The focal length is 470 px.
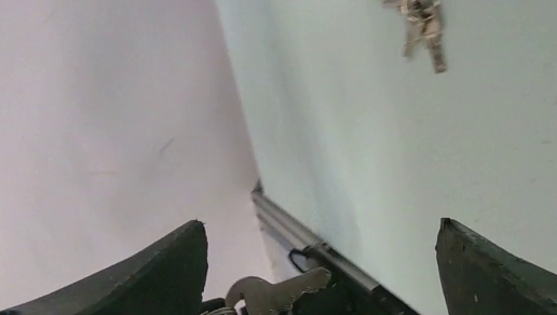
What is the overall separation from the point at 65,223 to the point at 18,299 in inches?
5.06

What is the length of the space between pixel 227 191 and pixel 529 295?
731mm

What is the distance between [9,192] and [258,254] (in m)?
0.399

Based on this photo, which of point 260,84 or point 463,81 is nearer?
point 463,81

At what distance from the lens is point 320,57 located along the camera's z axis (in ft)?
1.402

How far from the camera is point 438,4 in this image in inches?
10.56

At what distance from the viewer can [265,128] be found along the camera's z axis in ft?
2.099

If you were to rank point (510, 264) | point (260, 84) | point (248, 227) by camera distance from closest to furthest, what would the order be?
1. point (510, 264)
2. point (260, 84)
3. point (248, 227)

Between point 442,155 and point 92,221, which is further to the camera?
point 92,221

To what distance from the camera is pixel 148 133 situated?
0.727m

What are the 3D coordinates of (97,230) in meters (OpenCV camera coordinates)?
(-0.272, 0.112, 0.731)

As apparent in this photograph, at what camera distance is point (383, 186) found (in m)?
0.398

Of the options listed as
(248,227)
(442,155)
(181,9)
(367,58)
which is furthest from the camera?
(248,227)

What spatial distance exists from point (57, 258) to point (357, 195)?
0.499m

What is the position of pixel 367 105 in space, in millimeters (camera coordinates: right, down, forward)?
(74, -43, 380)

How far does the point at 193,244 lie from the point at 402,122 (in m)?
0.247

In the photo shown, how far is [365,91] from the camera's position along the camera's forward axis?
1.232 feet

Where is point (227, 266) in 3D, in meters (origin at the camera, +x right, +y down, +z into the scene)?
(-0.089, 0.195, 0.832)

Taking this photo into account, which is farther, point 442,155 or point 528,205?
point 442,155

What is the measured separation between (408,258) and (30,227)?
1.813ft

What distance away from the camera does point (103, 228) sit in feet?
2.408

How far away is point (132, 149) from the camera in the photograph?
2.376ft

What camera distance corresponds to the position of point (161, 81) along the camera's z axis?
28.21 inches
